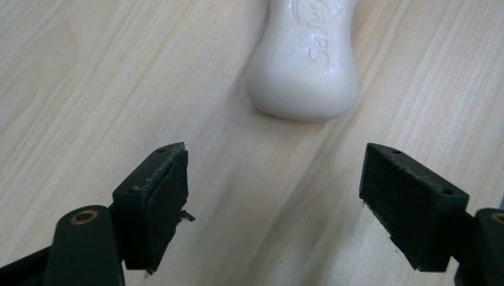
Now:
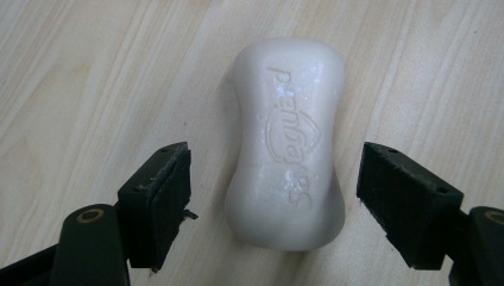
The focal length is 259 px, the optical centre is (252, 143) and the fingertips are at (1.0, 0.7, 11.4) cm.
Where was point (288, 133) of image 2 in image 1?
[312, 4]
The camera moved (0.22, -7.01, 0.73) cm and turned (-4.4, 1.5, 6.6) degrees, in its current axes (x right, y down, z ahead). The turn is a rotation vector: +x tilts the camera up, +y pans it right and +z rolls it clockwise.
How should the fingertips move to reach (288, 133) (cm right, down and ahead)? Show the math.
Same point in image 1: (312, 4)
Lens distortion: small
Corrected for the turn = (312, 4) rotated by (4.4, -1.5, -6.6) degrees = (289, -28)
Disparity in y = -28 - 133 = -161 px
Pixels from centre = -28 - 143 = -171 px
Depth = (focal length * move down - pixels from centre * move ahead) / disparity = (259 * (-7.01) - (-171) * 0.73) / (-161) = (-1815.59 - (-124.83)) / (-161) = -1690.76 / (-161) = 10.5 cm
Right of the camera = (x - centre x) * depth / focal length = (288 - 252) * 10.5 / 259 = 1.5 cm
Down from the camera = (y - centre y) * depth / focal length = (133 - 143) * 10.5 / 259 = -0.4 cm
From the fingertips = (right, down, depth) - fingertips = (1.5, -0.4, 10.5) - (1.0, 0.7, 11.4) = (0.5, -1.1, -0.9) cm
Between the fingers? maybe
